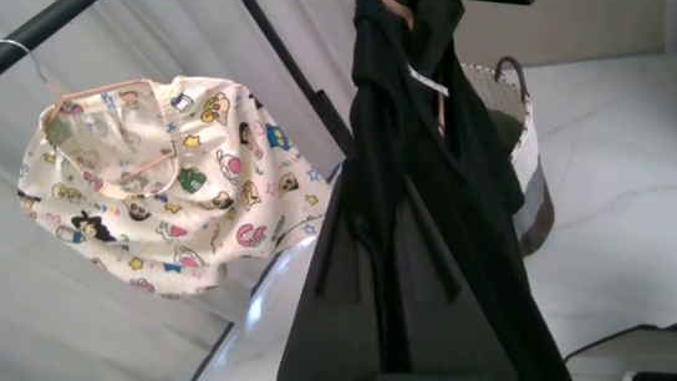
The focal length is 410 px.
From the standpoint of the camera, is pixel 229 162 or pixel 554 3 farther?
pixel 554 3

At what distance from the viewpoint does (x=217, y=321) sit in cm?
154.1

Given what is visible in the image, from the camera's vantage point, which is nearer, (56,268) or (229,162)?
(229,162)

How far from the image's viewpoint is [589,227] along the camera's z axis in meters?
1.187

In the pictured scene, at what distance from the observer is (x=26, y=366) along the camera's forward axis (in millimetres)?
1089

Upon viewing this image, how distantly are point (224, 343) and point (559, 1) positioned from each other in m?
1.827

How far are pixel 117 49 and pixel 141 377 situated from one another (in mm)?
1051

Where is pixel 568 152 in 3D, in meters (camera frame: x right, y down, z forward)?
(0.786, -0.129, 1.383)

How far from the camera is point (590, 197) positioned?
1244 mm

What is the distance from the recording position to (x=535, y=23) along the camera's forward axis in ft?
5.371

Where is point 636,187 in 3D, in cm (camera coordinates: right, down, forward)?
(88.6, -0.9, 119.9)

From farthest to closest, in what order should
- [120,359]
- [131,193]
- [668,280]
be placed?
1. [120,359]
2. [668,280]
3. [131,193]

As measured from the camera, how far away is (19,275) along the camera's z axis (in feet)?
3.447

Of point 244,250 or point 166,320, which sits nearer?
point 244,250

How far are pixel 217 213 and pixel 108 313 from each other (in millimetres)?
883

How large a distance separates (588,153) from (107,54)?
1.505 metres

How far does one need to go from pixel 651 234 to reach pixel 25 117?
1667 mm

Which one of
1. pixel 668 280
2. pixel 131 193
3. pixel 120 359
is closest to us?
pixel 131 193

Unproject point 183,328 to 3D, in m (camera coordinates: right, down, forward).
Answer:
(-0.552, 0.493, 1.444)

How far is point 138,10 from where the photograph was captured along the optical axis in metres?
1.153

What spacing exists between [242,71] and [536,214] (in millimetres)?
1062

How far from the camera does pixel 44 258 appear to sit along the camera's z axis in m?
1.089

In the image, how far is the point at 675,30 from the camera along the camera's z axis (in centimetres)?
140.7
